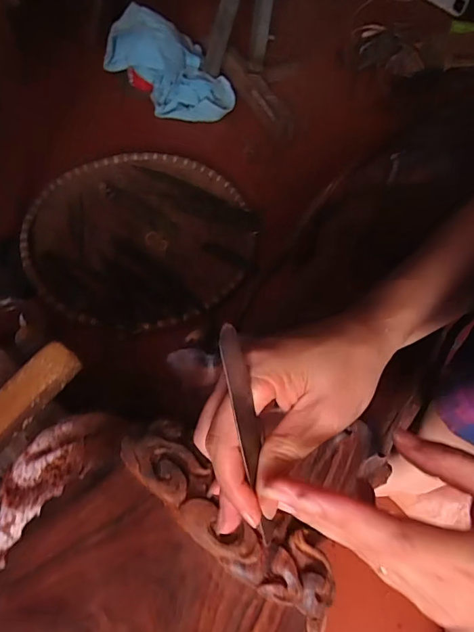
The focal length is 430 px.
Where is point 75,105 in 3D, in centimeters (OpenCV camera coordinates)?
(-40.2, -52.4, 106.2)

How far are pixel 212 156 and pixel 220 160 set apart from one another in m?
0.018

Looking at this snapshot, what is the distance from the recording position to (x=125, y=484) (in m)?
0.261

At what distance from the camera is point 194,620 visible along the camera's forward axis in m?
0.237

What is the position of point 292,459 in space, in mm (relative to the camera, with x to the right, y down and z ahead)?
(27, 71, 213)

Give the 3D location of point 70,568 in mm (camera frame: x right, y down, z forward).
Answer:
(-90, 136, 230)

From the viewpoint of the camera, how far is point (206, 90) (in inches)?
32.47

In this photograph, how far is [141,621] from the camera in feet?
0.752

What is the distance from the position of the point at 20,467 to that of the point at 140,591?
16.8 cm

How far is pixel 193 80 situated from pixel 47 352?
63.9 centimetres

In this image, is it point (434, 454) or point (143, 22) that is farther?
point (143, 22)

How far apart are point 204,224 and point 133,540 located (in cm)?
51.8

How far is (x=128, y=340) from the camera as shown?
0.557 m

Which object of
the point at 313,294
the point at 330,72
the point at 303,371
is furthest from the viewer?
the point at 330,72

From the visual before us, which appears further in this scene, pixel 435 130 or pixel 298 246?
pixel 435 130

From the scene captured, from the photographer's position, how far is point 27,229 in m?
0.634

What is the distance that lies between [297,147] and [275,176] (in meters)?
0.099

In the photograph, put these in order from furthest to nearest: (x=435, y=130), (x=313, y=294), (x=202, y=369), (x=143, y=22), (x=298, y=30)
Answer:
(x=298, y=30) > (x=143, y=22) > (x=435, y=130) > (x=313, y=294) > (x=202, y=369)

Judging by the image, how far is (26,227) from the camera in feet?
2.082

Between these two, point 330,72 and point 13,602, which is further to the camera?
point 330,72

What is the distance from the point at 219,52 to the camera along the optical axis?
821 mm

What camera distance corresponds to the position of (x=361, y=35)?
0.902 m

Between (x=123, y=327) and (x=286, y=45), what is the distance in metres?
0.807
